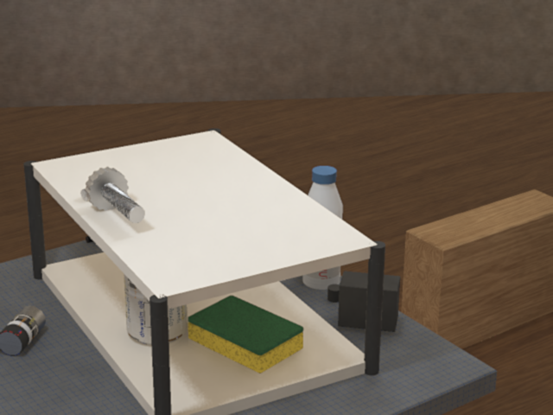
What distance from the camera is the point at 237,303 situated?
4.422 ft

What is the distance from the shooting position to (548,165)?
4022mm

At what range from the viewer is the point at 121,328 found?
1.350 meters

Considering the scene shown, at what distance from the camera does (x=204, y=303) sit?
4.610 ft

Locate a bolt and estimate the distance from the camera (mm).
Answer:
(112,194), 1272 mm

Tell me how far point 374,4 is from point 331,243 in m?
3.422

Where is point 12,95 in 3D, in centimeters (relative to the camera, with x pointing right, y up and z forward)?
(-103.2, 43.7, 451.9)

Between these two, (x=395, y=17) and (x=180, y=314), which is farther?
(x=395, y=17)

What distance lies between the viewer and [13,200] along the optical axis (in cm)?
371.5

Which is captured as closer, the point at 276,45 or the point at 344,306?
the point at 344,306

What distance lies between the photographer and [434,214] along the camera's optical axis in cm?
363.5

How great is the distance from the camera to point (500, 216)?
2889mm

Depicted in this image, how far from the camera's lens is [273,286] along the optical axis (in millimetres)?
1447

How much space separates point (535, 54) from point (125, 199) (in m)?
3.702

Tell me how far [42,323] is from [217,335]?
0.219 metres

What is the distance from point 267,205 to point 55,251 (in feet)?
1.256

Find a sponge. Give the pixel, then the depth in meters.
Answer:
[245, 333], 1.285 meters

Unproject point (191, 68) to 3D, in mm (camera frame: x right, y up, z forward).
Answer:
(-335, 547, 4557)

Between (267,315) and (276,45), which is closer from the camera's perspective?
(267,315)
